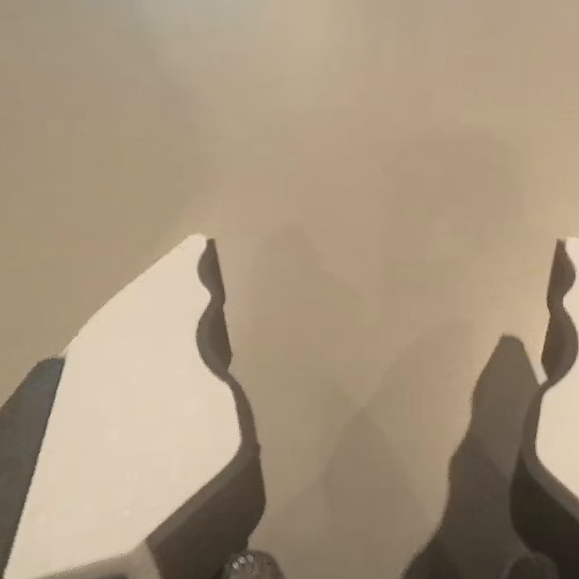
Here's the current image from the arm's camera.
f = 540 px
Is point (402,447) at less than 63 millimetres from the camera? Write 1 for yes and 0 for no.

0

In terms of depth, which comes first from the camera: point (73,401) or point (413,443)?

Point (73,401) is closer to the camera.

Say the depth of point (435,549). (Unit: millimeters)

It's roughly 140 millimetres from the lens.

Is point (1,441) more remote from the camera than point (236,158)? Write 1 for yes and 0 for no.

0

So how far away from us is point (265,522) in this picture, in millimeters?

It's 157 millimetres away.

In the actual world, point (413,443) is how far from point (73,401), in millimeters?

About 99 millimetres, straight-line.

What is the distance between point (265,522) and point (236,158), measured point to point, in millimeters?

I'd say 139 millimetres.

